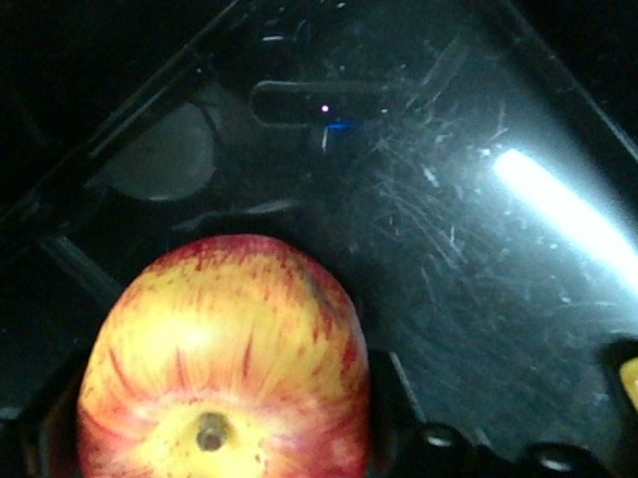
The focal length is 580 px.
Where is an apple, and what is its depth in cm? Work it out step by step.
Location: (220, 385)
Edges: (83, 382), (369, 382)
Apparent size = 369 − 83 = 286 px
Real size ≈ 6.4 cm
Depth = focal length × real size / apparent size = 580 × 6.4 / 286 = 13.0 cm
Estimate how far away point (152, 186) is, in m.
0.180
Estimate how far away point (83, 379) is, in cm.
13.7
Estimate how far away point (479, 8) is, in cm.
16.0
